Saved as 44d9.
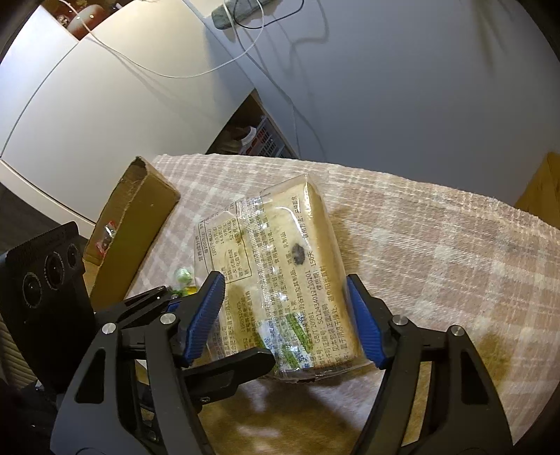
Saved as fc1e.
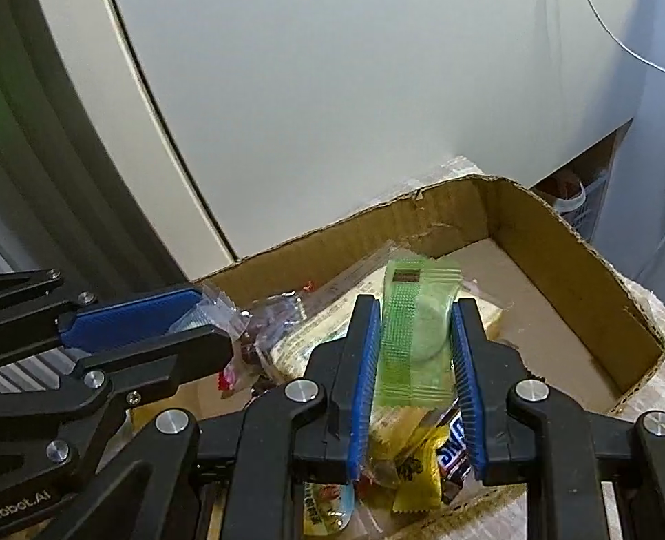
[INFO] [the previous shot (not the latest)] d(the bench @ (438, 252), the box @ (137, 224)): 13 in
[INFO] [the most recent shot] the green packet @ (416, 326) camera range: 5 in
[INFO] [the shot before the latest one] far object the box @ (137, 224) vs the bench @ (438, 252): the box
